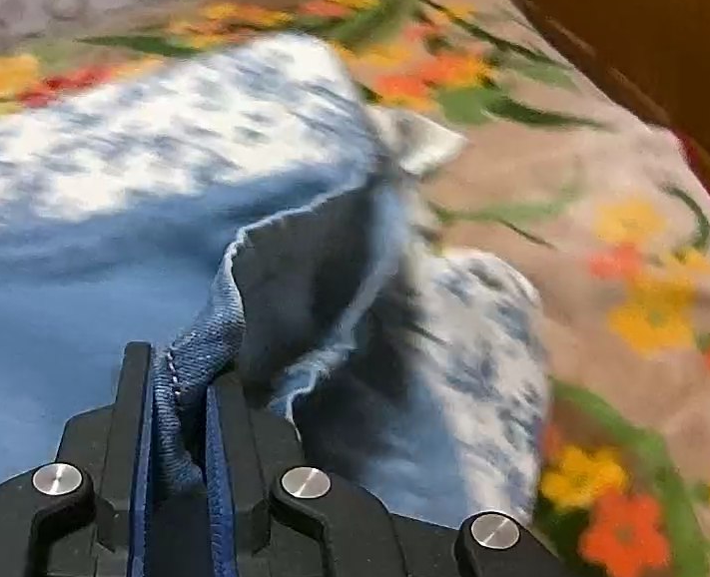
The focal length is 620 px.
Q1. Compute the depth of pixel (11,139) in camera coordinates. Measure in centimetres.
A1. 42.1 cm.

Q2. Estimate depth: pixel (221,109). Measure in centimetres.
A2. 39.5 cm.

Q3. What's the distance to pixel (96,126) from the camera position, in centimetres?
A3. 40.8 cm.

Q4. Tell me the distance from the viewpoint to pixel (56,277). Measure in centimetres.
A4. 27.1 cm.

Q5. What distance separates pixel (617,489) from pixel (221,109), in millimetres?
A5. 410 mm.

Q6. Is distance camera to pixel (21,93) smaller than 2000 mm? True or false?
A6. True.

